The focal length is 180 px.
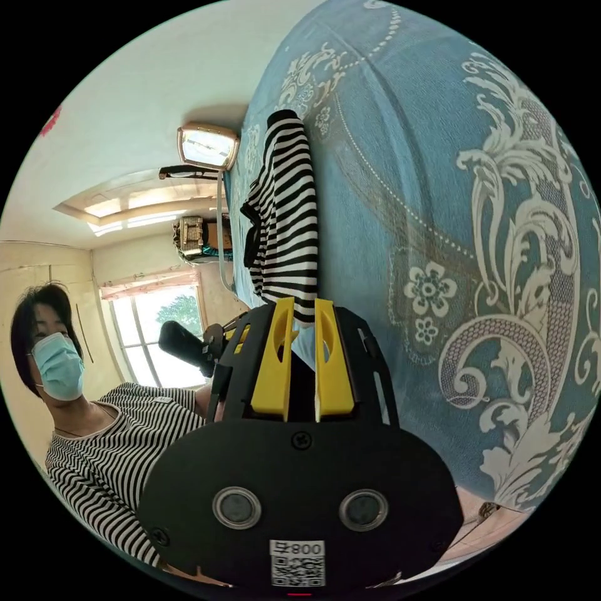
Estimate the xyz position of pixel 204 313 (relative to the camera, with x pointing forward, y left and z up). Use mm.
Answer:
(3161, 1960, -183)

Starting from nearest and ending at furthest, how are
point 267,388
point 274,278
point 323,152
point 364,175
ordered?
1. point 267,388
2. point 364,175
3. point 323,152
4. point 274,278

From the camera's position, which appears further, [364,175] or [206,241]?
[206,241]

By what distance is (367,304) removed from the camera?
0.170 m

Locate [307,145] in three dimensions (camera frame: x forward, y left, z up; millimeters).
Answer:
(196, -6, 233)

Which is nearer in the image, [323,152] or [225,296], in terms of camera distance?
[323,152]

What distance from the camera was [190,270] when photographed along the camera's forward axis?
9.158 feet

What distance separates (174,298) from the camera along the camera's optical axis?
287.6cm

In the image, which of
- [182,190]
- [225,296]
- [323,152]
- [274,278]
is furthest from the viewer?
[225,296]

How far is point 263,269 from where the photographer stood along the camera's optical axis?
1.315 ft

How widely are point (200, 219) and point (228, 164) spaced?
151.8cm

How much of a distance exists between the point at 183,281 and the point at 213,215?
1398 mm

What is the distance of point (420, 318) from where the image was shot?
0.118 metres

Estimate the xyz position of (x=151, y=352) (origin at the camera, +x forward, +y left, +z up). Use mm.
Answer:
(2900, 3310, -1063)

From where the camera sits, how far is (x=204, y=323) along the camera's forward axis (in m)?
3.194

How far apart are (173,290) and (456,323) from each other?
12.412ft

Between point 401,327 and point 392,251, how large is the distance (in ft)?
0.211

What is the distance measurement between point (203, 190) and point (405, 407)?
7.630 ft

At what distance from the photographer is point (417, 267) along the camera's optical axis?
0.115 metres

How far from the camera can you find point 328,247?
0.215m

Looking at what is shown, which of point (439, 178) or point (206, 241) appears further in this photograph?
point (206, 241)

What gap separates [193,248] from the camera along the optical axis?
2137mm
